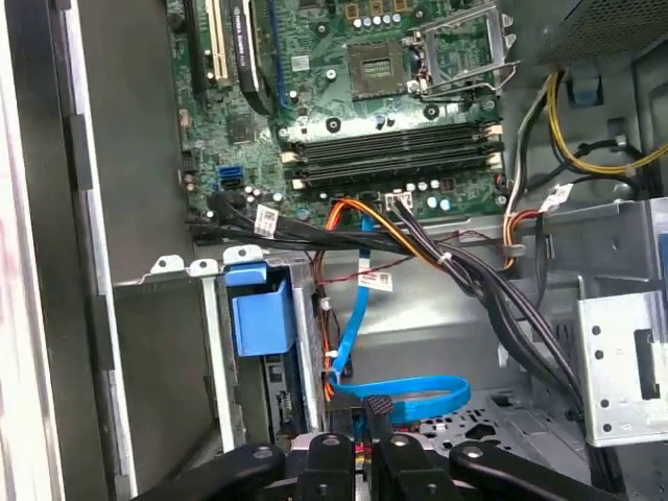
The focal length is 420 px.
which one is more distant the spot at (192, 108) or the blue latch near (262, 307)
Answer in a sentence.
In this photo, of the spot at (192, 108) and the blue latch near (262, 307), the more distant one is the spot at (192, 108).
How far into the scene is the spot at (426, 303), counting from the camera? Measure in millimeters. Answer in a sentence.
The spot at (426, 303) appears at a camera distance of 331 mm.
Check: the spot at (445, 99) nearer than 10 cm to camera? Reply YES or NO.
NO
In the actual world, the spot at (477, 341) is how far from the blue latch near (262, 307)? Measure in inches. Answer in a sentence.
Between the spot at (477, 341) and the blue latch near (262, 307), the distance is 8 in.
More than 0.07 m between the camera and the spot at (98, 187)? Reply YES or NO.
YES
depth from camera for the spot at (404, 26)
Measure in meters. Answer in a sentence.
The distance between the lens and the spot at (404, 26) is 0.31 m.
